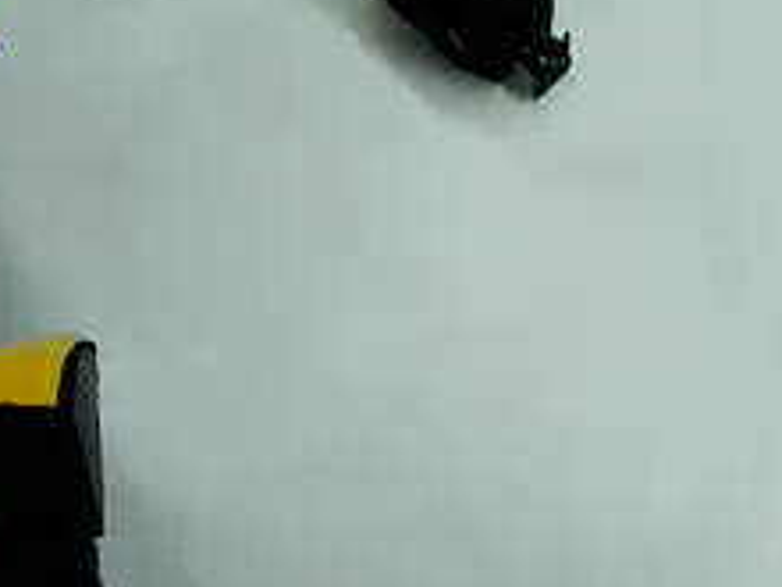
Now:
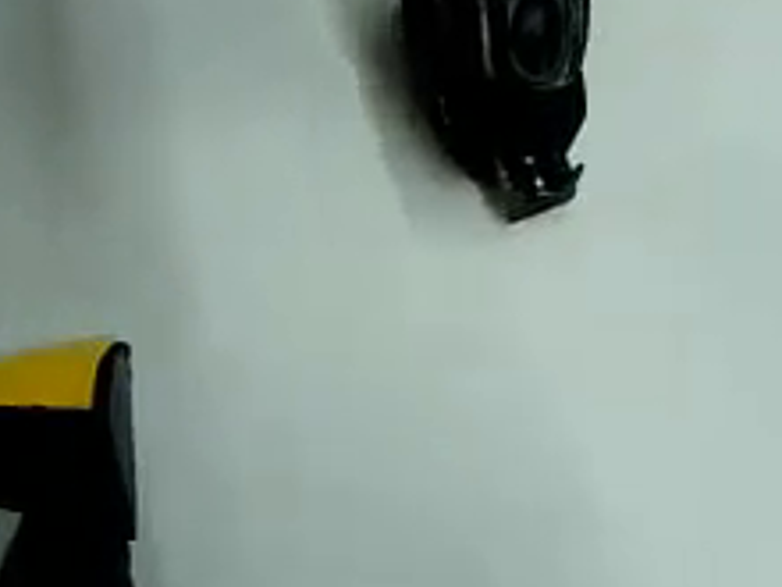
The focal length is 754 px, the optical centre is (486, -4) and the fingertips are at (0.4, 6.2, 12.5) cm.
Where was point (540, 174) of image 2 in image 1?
[541, 54]
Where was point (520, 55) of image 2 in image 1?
out of view
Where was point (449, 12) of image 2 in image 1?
out of view
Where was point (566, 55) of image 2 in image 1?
out of view
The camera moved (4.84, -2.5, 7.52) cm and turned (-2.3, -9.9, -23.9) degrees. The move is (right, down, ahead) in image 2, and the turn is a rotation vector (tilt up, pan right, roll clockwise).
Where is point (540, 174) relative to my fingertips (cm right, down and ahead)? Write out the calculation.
Match in image 1: (541, 54)
Lens distortion: small
Without the rotation = (541, 54) rotated by (2.3, 9.9, 23.9) degrees = (648, 70)
Parallax in x = 648 − 540 = 108 px
Pixels from centre = 648 − 486 = 162 px
Depth = (focal length × move right − pixels from centre × move ahead) ÷ parallax = (754 × 4.84 − 162 × 7.52) ÷ 108 = (3649.36 − 1218.24) ÷ 108 = 2431.12 ÷ 108 = 22.5 cm
Right of the camera = (x − centre x) × depth ÷ focal length = (540 − 486) × 22.5 ÷ 754 = 1.6 cm
Down from the camera = (y − centre y) × depth ÷ focal length = (174 − (-4)) × 22.5 ÷ 754 = 5.3 cm
From the fingertips = (right, down, depth) − fingertips = (1.6, 5.3, 22.5) − (0.4, 6.2, 12.5) = (1.2, -0.9, 10.0) cm
Between the fingers? no
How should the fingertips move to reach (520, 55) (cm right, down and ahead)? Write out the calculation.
Match in image 1: out of view, so can't triangulate
Depth ≈ 20.6 cm
Right of the camera = (x − centre x) × depth ÷ focal length = (520 − 486) × 20.6 ÷ 754 = 0.9 cm
Down from the camera = (y − centre y) × depth ÷ focal length = (55 − (-4)) × 20.6 ÷ 754 = 1.6 cm
From the fingertips = (right, down, depth) − fingertips = (0.9, 1.6, 20.6) − (0.4, 6.2, 12.5) = (0.5, -4.6, 8.1) cm
Between the fingers? no
